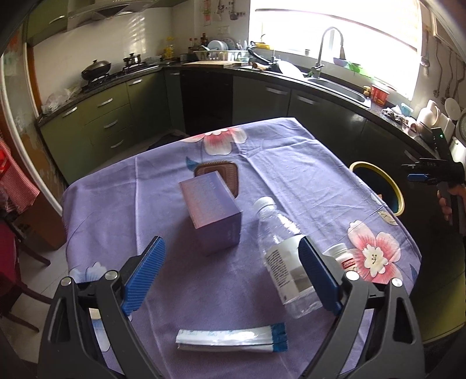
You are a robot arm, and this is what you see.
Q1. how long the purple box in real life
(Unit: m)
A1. About 0.102m.

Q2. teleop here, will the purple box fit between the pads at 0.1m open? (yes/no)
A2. Yes.

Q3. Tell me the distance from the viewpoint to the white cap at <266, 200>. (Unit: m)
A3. About 0.263m.

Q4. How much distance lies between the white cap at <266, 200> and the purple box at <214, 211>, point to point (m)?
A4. About 0.097m.

